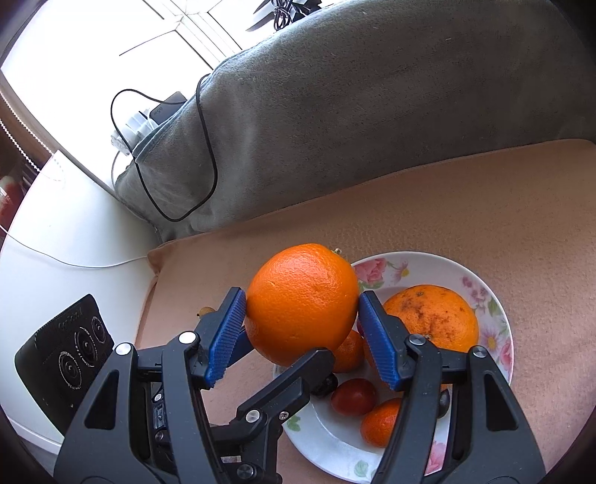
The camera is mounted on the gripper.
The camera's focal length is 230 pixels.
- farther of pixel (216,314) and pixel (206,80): Pixel (206,80).
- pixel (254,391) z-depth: 19.5 cm.
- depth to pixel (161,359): 6.0 cm.
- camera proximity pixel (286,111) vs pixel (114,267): Pixel (286,111).
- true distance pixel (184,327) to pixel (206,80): 34.2 cm.
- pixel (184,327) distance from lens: 31.1 cm.
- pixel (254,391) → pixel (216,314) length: 16.3 cm.
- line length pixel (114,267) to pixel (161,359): 46.3 cm.
